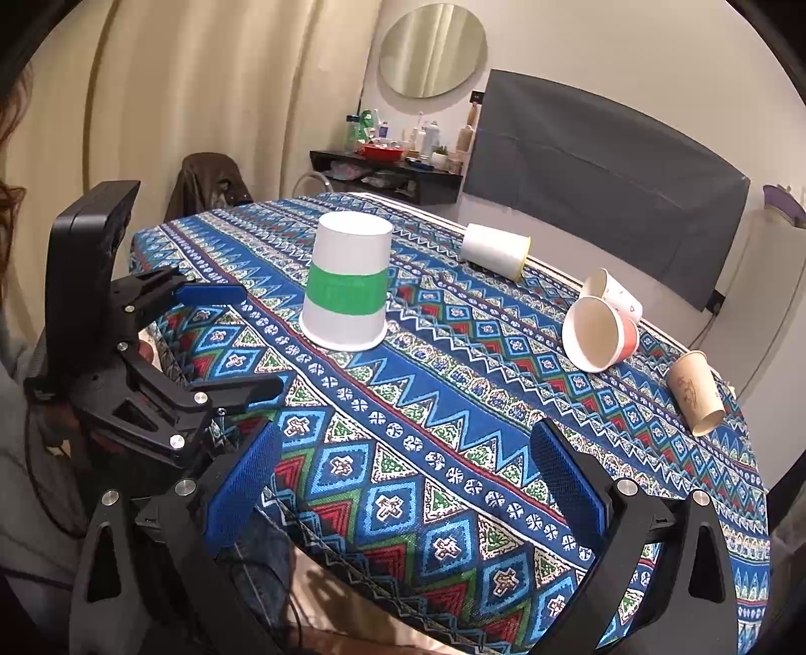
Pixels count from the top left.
Q1. Can you estimate how wide the green-striped cup near (342, 315) actually is? Round it.
A1. 6 cm

Q2. What would the green-striped cup near (342, 315) measure tip to tip? Round it.
A2. 10 cm

Q3. what is distance of the green-striped cup near (342, 315) to the camera
Round it.
A3. 22 cm

Q4. Work out how far the grey sheet near (563, 155) is from the camera's viewpoint. Round it.
A4. 91 cm

